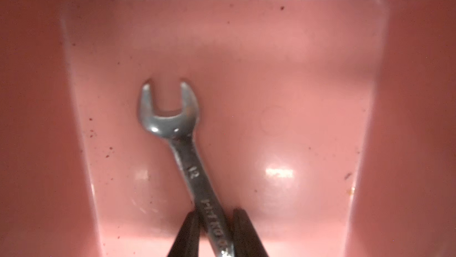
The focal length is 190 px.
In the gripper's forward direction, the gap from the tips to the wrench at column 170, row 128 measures 0.7 centimetres.
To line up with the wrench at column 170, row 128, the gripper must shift left.
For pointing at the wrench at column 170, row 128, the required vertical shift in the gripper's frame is up.
